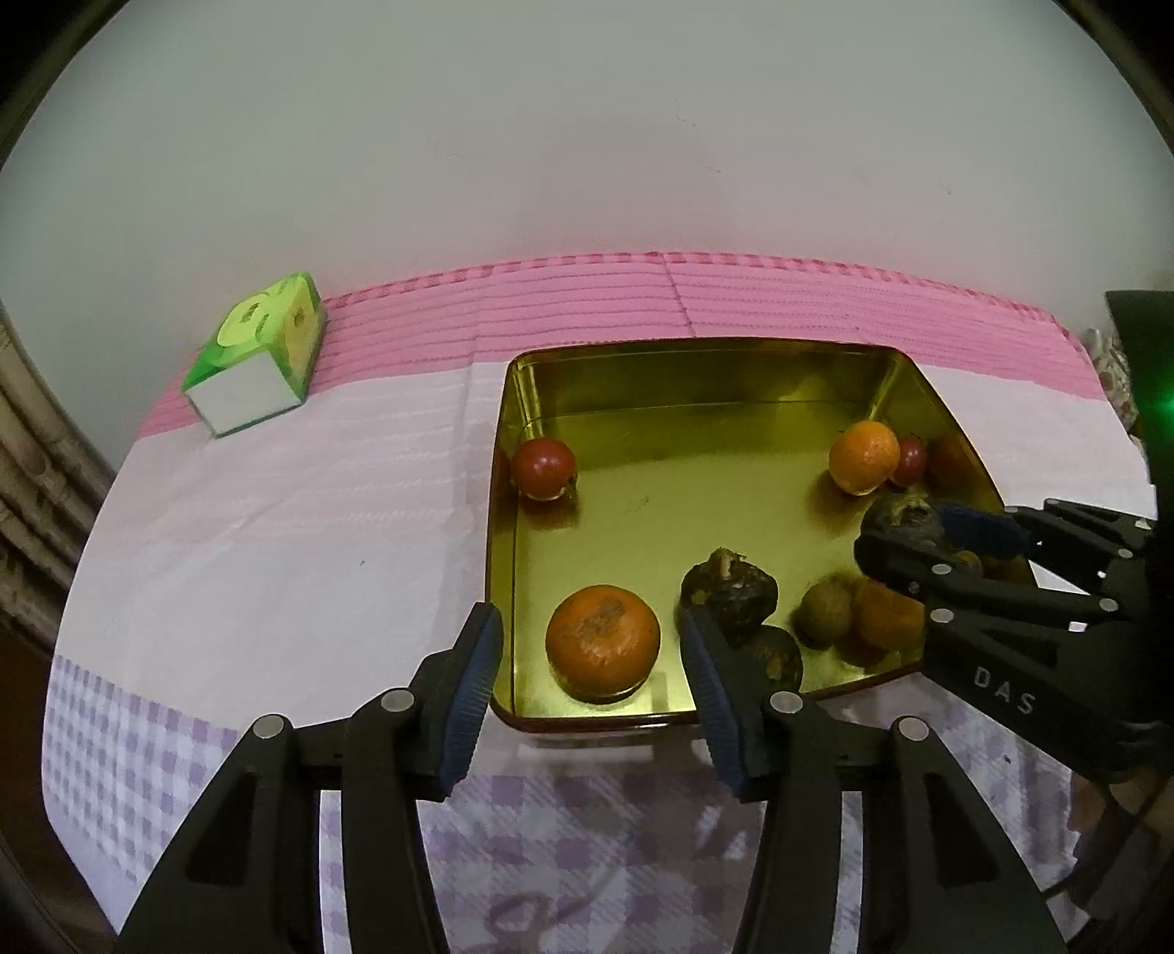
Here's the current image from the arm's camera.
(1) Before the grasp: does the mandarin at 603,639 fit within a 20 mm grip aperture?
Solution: No
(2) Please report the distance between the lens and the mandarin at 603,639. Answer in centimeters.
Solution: 14.9 cm
